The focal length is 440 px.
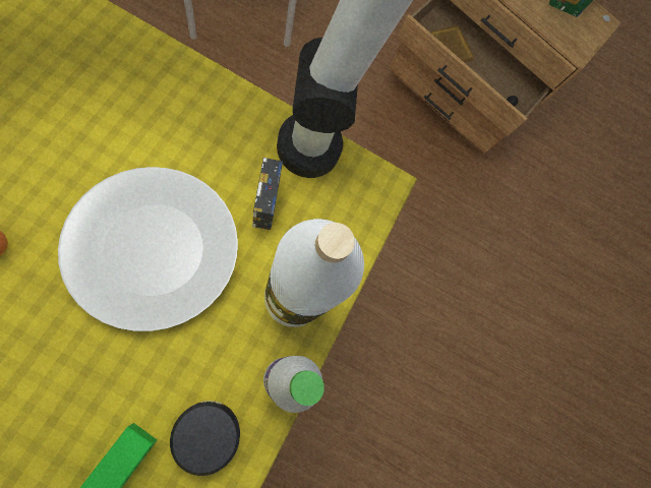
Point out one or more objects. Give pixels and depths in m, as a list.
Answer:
- can [204,438]: 0.544 m
- box [267,193]: 0.603 m
- bottle [300,383]: 0.393 m

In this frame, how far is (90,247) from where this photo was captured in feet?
1.98

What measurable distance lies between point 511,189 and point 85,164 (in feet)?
5.47

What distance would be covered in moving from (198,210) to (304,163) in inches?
6.82

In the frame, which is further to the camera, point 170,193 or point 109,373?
point 170,193

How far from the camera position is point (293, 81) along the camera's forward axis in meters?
1.80

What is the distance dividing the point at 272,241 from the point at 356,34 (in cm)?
33.0

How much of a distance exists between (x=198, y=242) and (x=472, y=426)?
1.34m

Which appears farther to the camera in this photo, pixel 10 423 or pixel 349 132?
pixel 349 132

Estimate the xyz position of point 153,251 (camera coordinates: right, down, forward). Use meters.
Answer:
(-0.246, 0.011, 0.622)

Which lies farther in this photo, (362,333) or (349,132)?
(349,132)

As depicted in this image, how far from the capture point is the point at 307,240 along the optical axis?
0.38 meters

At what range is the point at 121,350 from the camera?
1.921 feet

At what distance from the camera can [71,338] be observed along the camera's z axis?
0.58 metres

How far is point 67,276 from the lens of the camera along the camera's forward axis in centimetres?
57.6

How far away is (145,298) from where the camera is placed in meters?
0.60

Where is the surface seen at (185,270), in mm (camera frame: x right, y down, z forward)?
(-199, 38, 623)

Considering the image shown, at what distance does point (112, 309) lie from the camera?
0.58 m
